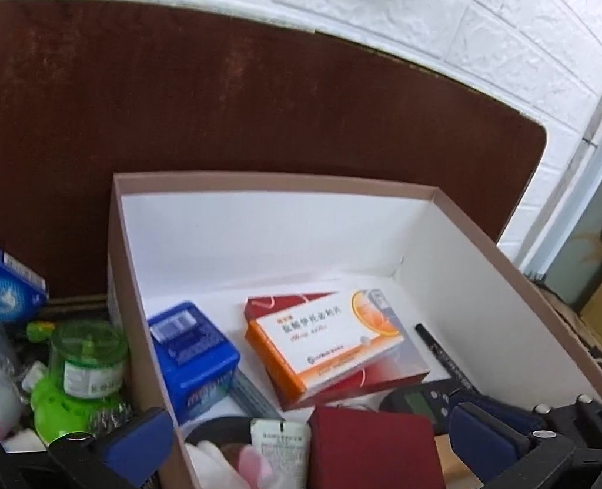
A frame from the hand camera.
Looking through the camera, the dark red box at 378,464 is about twenty-three centimetres away.
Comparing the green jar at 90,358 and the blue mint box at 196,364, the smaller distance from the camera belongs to the green jar.
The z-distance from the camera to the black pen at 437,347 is forty centimetres.
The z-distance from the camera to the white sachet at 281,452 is twenty-four centimetres.
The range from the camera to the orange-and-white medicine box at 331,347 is thirty-two centimetres.
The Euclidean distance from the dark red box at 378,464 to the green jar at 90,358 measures seventeen centimetres.
